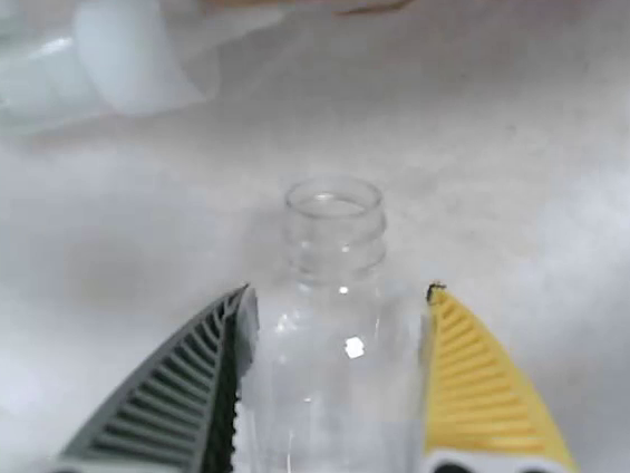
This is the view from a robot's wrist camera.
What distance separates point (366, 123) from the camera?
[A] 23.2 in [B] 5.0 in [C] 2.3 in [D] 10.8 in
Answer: [B] 5.0 in
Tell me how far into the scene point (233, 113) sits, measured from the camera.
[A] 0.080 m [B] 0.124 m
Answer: [B] 0.124 m
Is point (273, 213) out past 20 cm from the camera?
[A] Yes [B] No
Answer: [B] No
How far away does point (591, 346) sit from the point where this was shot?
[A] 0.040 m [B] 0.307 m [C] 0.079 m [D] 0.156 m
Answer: [D] 0.156 m
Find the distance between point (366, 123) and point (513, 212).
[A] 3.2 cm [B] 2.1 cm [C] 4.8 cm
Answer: [C] 4.8 cm
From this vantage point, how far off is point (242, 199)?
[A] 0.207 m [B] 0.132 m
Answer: [B] 0.132 m
